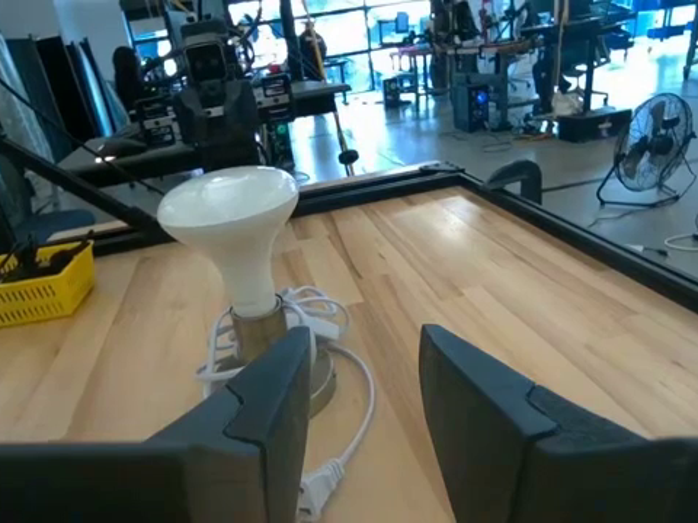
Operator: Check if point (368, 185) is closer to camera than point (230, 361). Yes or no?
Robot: no
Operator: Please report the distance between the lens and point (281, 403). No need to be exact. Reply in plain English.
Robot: 0.07 m.
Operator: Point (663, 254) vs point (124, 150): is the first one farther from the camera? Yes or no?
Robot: yes
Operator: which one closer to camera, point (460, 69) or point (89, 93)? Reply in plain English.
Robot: Point (89, 93) sits closer.
